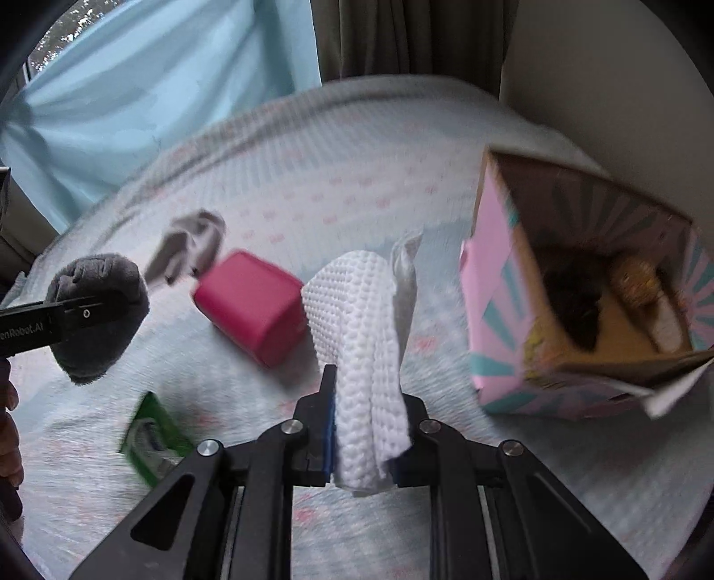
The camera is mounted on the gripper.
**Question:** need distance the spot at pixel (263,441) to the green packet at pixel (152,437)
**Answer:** About 169 mm.

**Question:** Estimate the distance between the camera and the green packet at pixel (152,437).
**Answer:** I'd estimate 151 mm.

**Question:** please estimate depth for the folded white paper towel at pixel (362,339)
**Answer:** 102 mm, roughly.

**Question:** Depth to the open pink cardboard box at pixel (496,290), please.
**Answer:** That's 157 mm.

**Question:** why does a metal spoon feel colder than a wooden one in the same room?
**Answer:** Metal conducts heat away from your hand faster than wood does, so it feels colder even at the same temperature.

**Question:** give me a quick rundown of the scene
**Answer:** A black gripper is holding a textured white cloth or towel over a surface covered with a light patterned sheet. Around it are a dark pink object, a green packet, some grey fabric and an open box with a few things inside. A second gripper arm comes in from the left holding something grey and fuzzy, with light blue fabric and dark curtains in the background.

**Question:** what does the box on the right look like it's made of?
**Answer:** It looks like printed cardboard.

